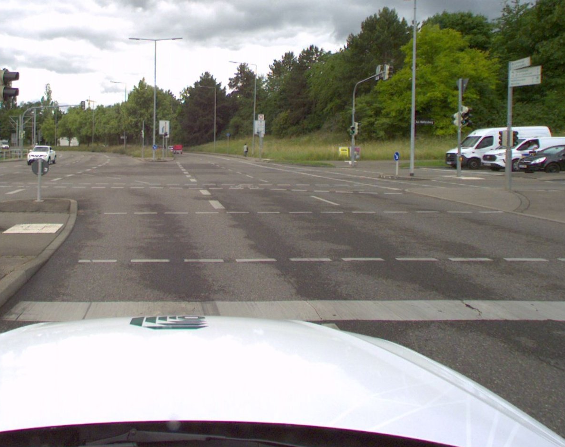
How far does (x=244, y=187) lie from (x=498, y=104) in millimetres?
41618

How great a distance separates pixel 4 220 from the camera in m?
7.95

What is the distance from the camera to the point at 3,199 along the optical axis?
36.1ft

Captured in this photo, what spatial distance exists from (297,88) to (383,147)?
89.3ft

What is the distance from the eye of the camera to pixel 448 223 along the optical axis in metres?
9.85

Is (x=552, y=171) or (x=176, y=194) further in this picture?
(x=552, y=171)

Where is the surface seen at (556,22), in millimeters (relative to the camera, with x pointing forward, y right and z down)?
(50698, 25902, -19764)

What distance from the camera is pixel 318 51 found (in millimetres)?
69974

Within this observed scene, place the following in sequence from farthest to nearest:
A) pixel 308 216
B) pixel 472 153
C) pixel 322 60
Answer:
pixel 322 60, pixel 472 153, pixel 308 216

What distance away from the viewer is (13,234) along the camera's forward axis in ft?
22.8

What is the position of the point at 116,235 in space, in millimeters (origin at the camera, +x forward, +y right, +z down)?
(7312, -2719, 249)

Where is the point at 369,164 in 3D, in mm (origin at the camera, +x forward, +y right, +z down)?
(36281, 5975, -4422)

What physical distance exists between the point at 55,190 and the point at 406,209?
1035cm

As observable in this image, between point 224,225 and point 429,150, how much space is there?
35.3m

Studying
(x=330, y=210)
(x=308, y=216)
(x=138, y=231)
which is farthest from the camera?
(x=330, y=210)

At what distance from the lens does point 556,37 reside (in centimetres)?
5116

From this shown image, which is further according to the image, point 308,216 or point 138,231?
point 308,216

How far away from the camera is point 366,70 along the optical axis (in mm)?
53998

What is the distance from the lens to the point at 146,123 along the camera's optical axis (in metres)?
57.4

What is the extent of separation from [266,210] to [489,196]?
22.4 feet

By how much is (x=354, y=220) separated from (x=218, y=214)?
2.67 m

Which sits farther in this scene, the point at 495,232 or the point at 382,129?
the point at 382,129

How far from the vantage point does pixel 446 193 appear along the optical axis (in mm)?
14985
